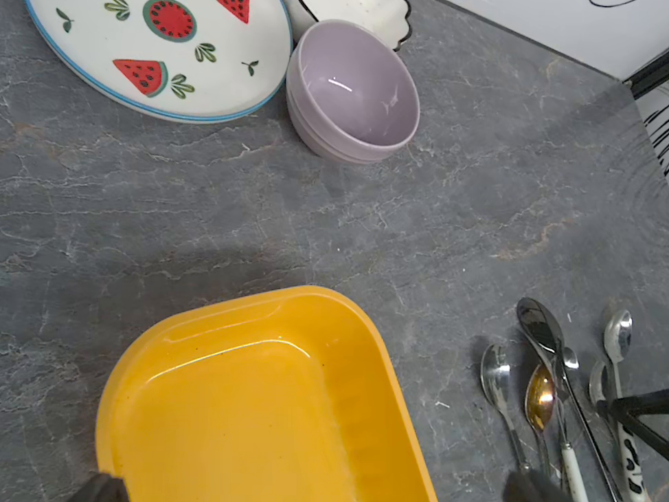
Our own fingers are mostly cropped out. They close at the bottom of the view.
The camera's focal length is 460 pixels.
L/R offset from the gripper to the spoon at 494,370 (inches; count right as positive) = +6.1
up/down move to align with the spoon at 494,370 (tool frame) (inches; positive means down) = +7.5
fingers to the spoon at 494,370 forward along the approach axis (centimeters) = 24.1
